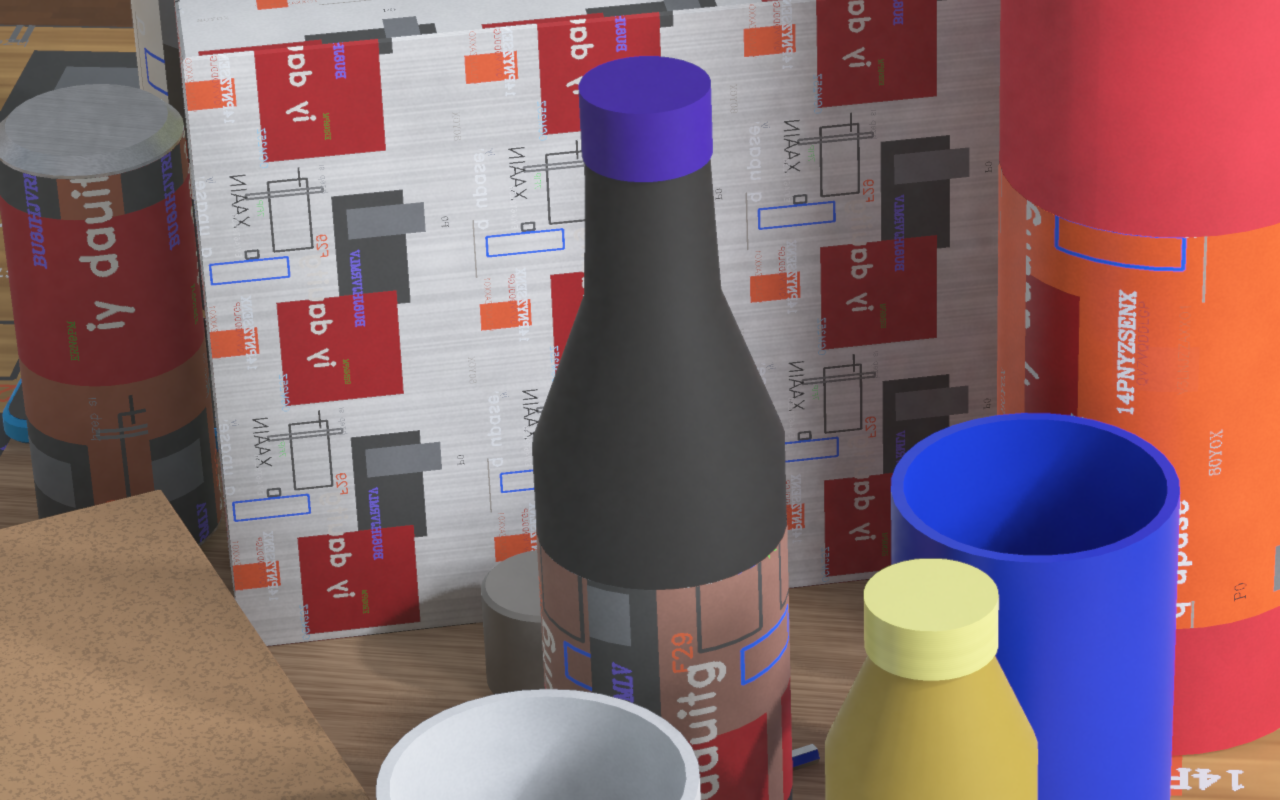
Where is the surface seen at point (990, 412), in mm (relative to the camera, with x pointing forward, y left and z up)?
(1180, -98, -3)

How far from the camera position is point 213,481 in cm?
122.3

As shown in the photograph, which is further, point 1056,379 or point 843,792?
point 1056,379

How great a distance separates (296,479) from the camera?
1.157 m

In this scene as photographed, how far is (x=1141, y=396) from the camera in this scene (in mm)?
1069

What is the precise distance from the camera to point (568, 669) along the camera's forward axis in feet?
3.320

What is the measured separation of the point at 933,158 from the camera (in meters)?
1.137

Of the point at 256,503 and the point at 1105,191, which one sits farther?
the point at 256,503

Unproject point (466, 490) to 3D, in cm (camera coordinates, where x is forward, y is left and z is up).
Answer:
(116.7, 4.8, -2.5)

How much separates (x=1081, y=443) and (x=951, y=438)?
0.108ft

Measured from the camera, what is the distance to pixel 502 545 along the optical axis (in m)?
1.177

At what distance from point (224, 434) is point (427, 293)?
2.69 inches

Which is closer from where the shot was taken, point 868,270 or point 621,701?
point 621,701

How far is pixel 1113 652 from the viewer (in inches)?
39.85

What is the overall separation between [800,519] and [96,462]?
199 mm

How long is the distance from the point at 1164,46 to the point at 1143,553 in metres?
0.122

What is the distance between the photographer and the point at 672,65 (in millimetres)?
964

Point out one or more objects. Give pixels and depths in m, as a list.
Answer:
- can [108,302]: 1.171 m
